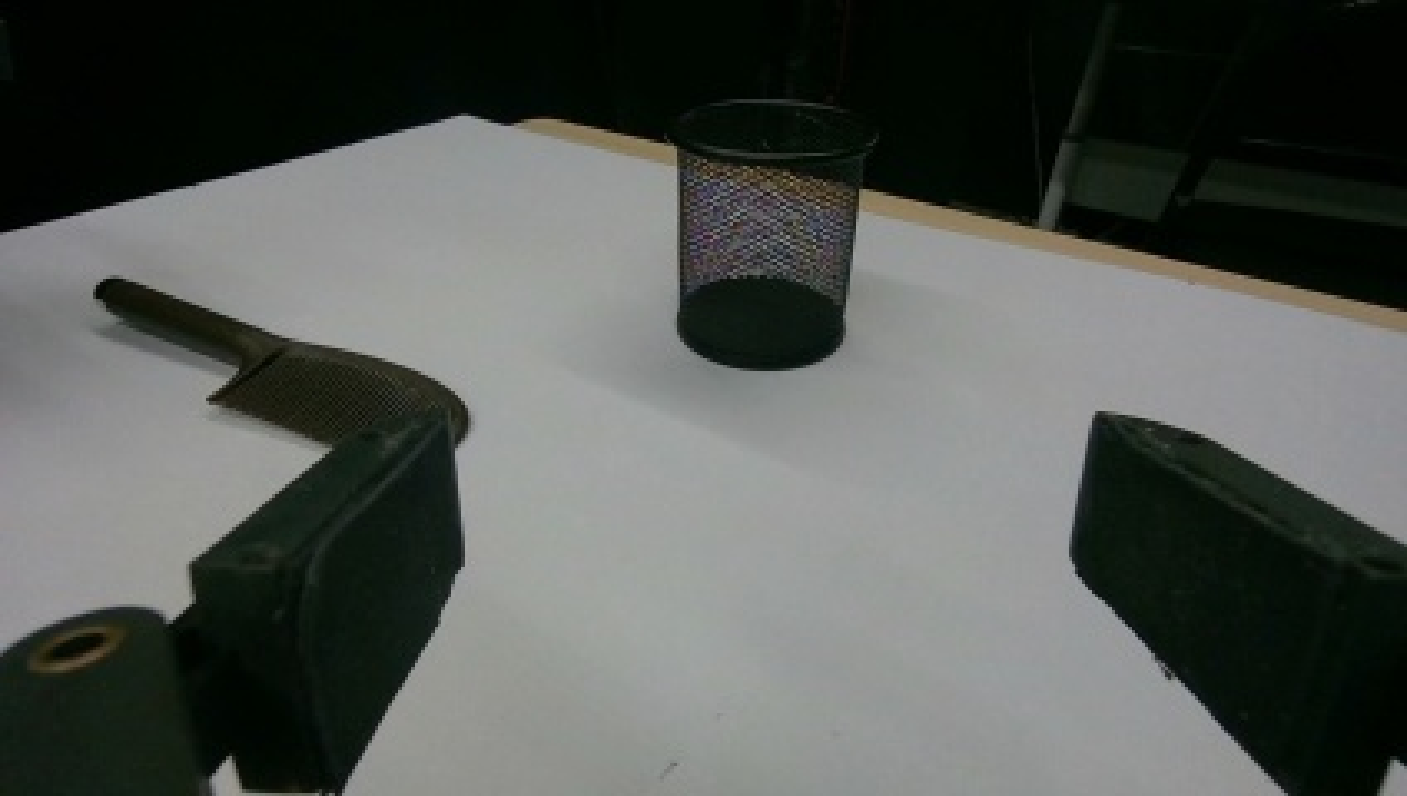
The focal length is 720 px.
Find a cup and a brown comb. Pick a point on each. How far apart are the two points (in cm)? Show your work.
Cup: pixel (764, 303), depth ≈ 31.1 cm
Brown comb: pixel (323, 389), depth ≈ 30.3 cm
Offset in the image plane ≈ 19.0 cm
Depth offset = 31.1 - 30.3 = 0.8 cm
Total distance = √(offset in the image plane² + depth offset²) = √(19.0² + 0.8²) = 19.0 cm
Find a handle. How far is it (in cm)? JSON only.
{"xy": [217, 336], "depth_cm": 32.2}
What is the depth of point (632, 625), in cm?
21.9
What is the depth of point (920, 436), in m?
0.295
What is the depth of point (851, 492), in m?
0.267
